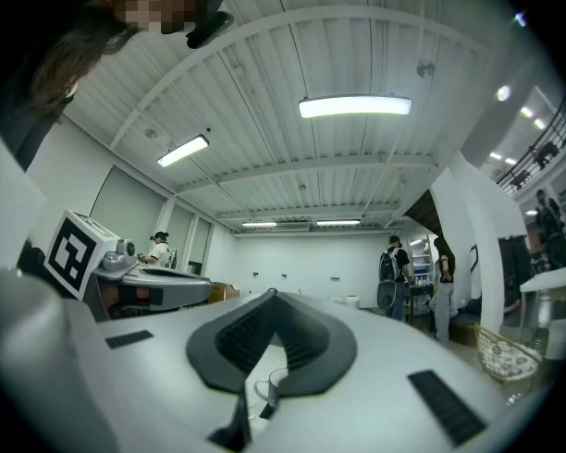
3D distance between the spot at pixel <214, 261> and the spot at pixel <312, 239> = 3.47 m
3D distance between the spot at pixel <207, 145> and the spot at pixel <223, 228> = 3.78 m
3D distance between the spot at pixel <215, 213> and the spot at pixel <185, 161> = 2.35 m
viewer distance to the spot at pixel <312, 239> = 4.77 m
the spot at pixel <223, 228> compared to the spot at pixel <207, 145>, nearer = the spot at pixel <207, 145>
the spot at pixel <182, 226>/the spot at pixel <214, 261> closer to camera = the spot at pixel <182, 226>
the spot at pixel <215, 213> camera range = 4.40 m
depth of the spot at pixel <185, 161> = 2.23 m
